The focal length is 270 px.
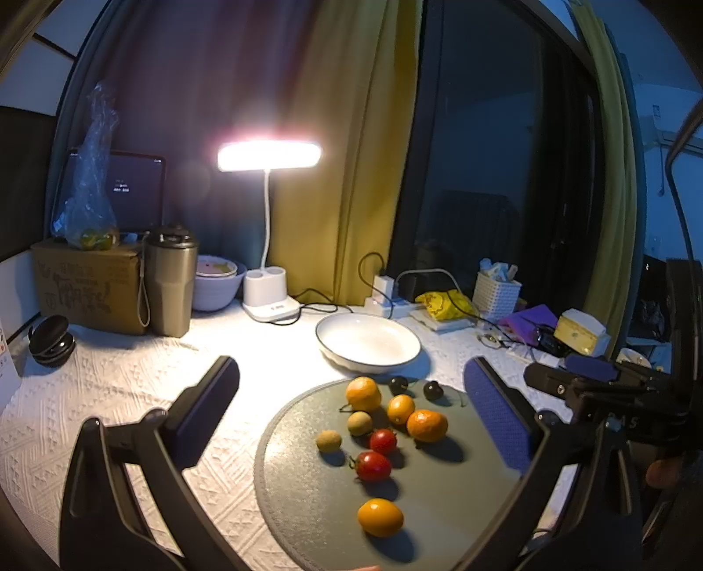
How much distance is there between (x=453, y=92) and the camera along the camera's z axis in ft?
1.947

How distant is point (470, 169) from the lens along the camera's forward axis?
27.97 inches

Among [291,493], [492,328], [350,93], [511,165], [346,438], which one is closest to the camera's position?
[291,493]

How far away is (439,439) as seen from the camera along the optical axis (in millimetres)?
244

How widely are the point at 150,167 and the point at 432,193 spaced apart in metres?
0.691

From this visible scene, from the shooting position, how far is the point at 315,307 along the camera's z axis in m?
0.599

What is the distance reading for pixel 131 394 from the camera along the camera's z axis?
219 mm

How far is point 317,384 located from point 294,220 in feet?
1.089

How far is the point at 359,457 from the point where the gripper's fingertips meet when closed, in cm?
14.6

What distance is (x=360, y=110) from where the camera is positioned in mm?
466

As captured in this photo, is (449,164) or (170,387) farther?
(449,164)

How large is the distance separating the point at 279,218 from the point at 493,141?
0.743 m

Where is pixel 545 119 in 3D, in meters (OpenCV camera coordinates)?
(0.927, -0.780, 0.831)

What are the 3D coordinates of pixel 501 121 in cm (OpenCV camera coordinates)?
(53.7, -57.5, 71.1)

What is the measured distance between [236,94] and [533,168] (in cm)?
110.6

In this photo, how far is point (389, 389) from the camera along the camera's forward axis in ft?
1.155

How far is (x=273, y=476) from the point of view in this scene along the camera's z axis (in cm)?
19.0

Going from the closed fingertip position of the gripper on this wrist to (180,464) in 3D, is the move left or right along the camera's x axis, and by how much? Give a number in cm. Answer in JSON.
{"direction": "left", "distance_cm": 5.1}

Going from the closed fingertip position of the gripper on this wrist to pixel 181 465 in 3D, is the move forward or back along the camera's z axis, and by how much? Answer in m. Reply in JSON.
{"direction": "back", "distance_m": 0.075}

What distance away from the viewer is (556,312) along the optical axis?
0.998 metres

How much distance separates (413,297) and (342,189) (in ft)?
0.984

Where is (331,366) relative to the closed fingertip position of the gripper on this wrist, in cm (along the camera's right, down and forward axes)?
(-2.6, 8.9, 26.1)

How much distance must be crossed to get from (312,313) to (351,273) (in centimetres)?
12.8

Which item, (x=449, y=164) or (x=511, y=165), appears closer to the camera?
(x=449, y=164)

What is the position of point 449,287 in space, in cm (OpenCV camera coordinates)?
(25.8, 0.7, 66.0)

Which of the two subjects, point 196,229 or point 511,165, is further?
point 511,165

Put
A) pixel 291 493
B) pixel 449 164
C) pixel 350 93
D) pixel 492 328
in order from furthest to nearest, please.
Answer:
pixel 449 164
pixel 492 328
pixel 350 93
pixel 291 493
